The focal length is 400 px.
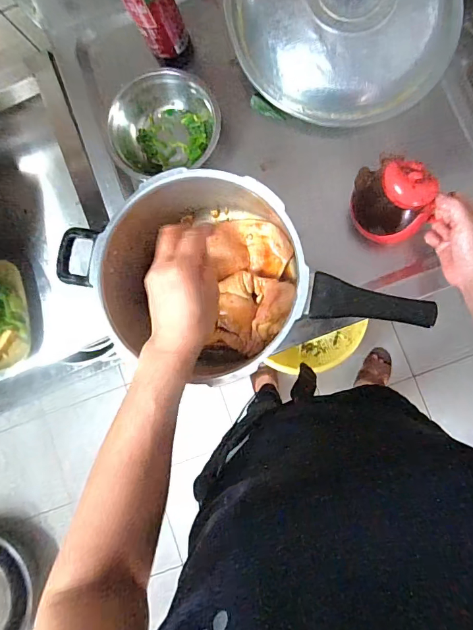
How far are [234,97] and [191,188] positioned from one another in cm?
19.0

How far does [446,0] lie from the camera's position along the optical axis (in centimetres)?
52.1

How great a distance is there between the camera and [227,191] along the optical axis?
1.885ft

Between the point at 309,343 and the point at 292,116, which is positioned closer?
the point at 292,116

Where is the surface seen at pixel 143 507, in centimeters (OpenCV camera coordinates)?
(-7.5, 15.9, 36.2)

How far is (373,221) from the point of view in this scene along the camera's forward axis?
50.3 centimetres

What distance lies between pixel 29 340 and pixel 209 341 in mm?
431

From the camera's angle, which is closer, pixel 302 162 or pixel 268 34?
pixel 268 34

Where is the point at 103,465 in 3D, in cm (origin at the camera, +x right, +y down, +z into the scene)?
(-11.0, 12.6, 36.7)

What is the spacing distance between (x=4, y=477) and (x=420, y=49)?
184.4 cm

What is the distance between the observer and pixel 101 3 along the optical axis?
27.45 inches

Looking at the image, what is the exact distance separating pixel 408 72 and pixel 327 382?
3.215ft

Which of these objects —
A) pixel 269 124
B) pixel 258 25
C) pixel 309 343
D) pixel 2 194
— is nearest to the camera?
pixel 258 25

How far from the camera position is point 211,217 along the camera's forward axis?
1.917 ft

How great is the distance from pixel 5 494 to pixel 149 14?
1.688 m

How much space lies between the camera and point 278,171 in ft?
2.108

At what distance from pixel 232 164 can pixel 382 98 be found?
256mm

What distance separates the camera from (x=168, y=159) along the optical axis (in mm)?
623

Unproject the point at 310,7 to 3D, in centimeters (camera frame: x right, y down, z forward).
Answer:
(10.0, -41.4, 50.3)

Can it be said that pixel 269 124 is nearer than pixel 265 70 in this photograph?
No

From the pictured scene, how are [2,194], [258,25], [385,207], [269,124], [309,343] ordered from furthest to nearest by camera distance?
[309,343], [2,194], [269,124], [258,25], [385,207]

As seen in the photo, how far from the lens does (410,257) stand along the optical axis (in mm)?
587

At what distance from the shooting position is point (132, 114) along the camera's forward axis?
595mm
